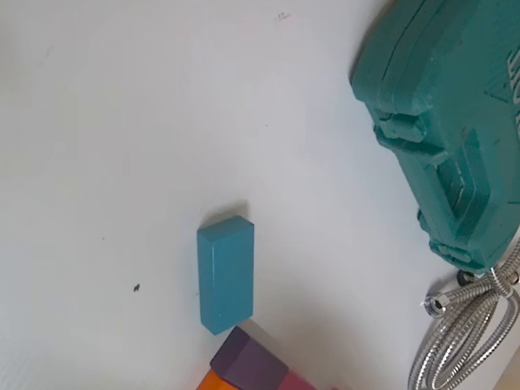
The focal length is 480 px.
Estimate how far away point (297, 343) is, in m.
0.358
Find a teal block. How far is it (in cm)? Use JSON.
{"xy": [225, 240], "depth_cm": 25.2}
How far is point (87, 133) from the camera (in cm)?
19.8
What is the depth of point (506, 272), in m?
0.521
